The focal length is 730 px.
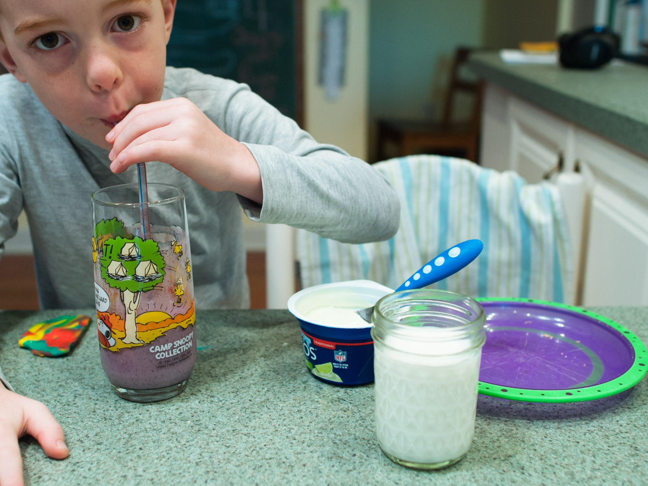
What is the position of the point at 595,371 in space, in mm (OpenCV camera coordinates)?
(232, 109, 638)

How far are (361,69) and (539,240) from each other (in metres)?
2.16

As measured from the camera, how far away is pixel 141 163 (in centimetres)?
56

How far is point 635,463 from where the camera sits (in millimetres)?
513

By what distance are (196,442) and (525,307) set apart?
37cm

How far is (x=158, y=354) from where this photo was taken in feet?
1.86

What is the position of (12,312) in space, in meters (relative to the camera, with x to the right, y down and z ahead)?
(-0.34, 0.08, 0.79)

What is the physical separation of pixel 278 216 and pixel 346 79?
2.51 m

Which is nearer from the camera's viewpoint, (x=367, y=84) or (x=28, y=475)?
(x=28, y=475)

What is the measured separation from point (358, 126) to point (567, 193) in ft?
6.95

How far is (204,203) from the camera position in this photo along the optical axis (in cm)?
95

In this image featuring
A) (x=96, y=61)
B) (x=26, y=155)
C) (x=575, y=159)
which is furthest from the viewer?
(x=575, y=159)

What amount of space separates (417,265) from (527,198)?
184 mm

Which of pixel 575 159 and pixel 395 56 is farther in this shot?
pixel 395 56

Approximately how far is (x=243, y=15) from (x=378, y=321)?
268 centimetres

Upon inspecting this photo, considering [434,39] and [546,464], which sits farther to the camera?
[434,39]

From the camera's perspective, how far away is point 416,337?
1.64 feet

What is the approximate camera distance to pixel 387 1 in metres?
4.56

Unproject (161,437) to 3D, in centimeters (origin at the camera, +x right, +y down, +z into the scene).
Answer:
(-12, 14, 54)

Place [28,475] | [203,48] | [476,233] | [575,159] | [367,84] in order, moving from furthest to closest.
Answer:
[367,84] > [203,48] > [575,159] > [476,233] > [28,475]

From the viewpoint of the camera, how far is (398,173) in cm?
106

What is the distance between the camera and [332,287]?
0.69 m

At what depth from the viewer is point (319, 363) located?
62 cm
